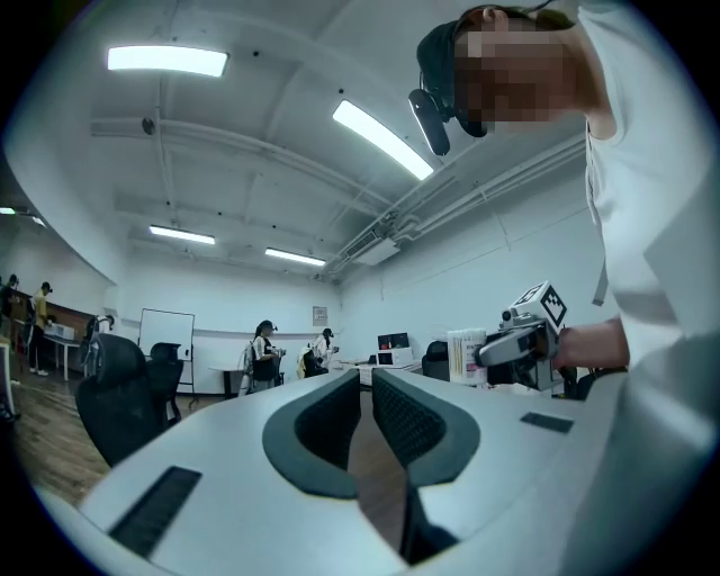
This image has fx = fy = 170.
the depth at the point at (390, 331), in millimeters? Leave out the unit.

3598

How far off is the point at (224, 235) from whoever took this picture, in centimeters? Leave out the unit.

303.0

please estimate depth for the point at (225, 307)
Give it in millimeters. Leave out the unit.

3332

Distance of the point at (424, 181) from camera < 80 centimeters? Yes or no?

No.

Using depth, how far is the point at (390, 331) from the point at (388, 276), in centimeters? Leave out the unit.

125.1

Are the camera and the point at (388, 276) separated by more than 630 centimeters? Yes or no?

No.

